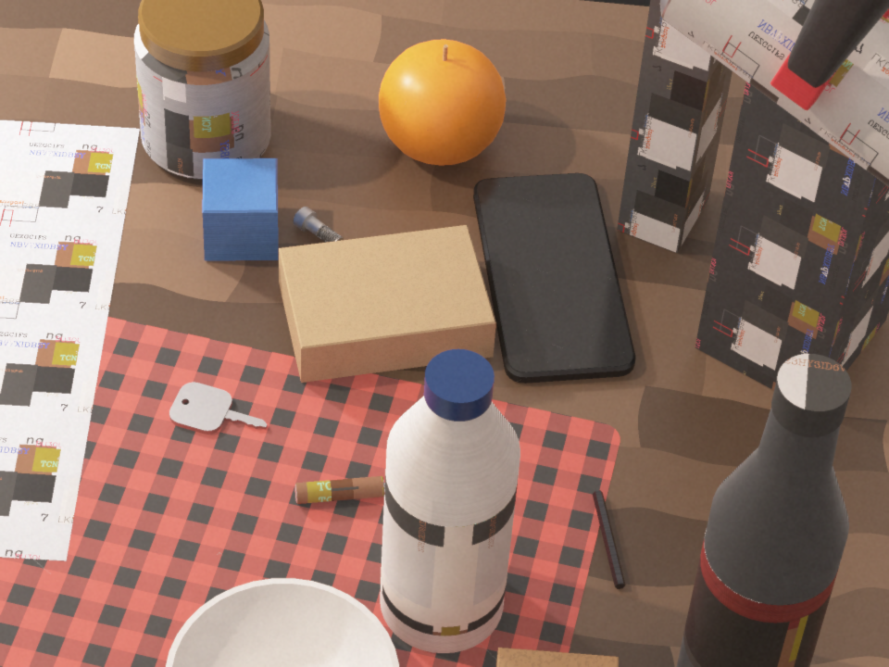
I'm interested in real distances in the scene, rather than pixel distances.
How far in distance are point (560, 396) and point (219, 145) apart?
0.236 meters

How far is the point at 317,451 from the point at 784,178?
0.273 meters

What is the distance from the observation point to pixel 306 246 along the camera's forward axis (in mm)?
1299

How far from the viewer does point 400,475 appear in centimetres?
108.8

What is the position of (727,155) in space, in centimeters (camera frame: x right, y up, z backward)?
(16.1, 10.1, -139.8)

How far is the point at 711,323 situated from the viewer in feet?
4.209

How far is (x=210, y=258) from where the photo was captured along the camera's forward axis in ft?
4.352

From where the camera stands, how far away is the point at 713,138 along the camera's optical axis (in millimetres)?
1320

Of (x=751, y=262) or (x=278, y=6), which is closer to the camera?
(x=751, y=262)

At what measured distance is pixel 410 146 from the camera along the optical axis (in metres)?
1.352

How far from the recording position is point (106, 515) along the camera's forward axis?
1217 millimetres

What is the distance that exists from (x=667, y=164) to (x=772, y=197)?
11.8cm

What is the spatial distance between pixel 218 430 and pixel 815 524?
0.350 meters

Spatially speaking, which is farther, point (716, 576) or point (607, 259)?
point (607, 259)

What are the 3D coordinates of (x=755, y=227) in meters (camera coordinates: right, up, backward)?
(0.154, 0.052, -1.215)

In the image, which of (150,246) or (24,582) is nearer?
(24,582)

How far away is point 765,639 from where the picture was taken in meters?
1.083
